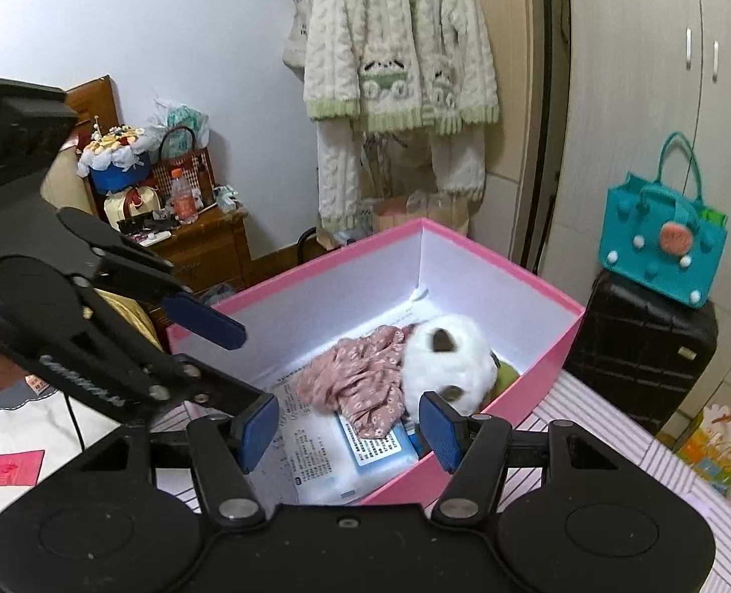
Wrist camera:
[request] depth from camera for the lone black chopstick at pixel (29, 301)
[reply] I don't see the lone black chopstick anywhere in the frame.
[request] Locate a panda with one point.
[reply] (446, 366)
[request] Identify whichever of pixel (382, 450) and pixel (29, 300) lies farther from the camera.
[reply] Pixel (382, 450).
